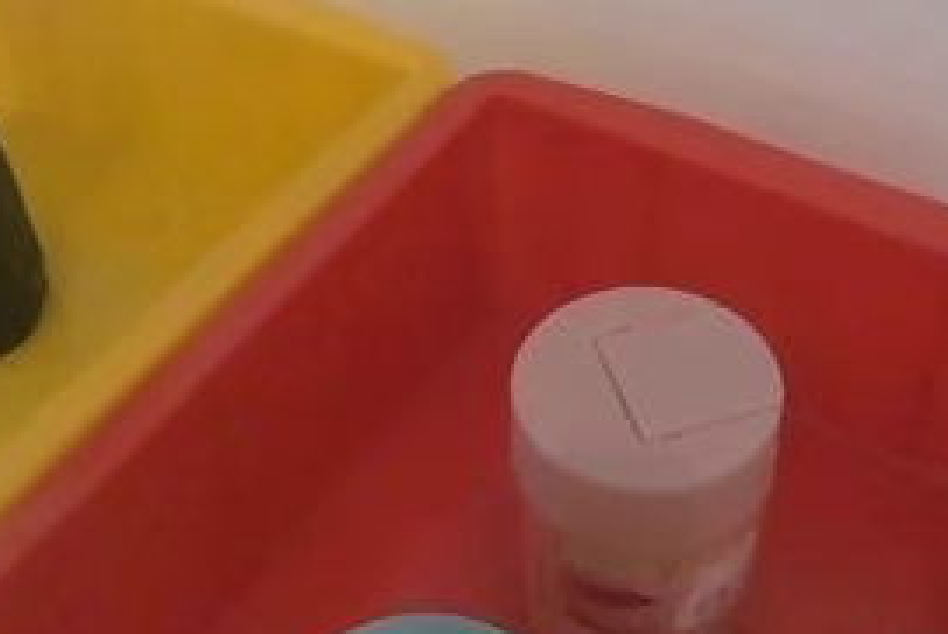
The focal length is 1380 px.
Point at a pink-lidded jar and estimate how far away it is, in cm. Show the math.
Position in the image: (648, 394)
Edges: (526, 497), (764, 497)
Size in pixels = 764 - 526 = 238 px
Physical size ≈ 4.6 cm
Depth = focal length × physical size / size in pixels = 1380 × 4.6 / 238 = 26.7 cm
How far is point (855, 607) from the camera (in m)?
0.328
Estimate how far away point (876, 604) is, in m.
0.328
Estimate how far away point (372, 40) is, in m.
0.374
